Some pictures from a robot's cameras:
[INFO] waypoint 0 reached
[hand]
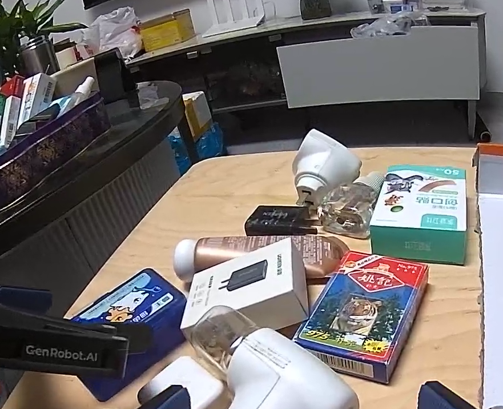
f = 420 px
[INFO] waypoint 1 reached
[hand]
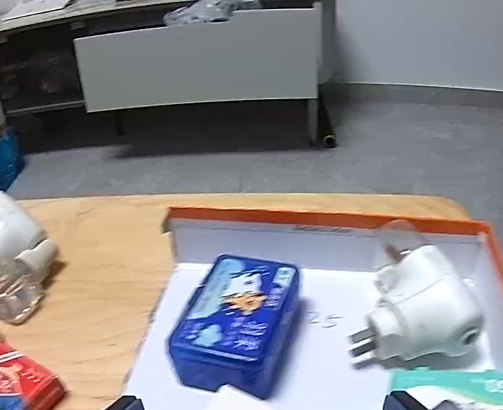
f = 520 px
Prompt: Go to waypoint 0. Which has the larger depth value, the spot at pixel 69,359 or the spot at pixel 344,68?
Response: spot at pixel 344,68

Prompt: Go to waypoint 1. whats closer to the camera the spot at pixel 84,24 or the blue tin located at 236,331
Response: blue tin located at 236,331

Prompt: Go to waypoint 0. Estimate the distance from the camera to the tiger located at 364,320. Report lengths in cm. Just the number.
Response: 23.1

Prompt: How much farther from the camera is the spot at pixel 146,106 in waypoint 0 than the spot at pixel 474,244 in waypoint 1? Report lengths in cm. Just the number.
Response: 34.3

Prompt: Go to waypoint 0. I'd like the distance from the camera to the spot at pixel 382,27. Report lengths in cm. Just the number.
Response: 116.7

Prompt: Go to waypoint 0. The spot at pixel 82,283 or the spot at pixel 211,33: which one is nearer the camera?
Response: spot at pixel 82,283

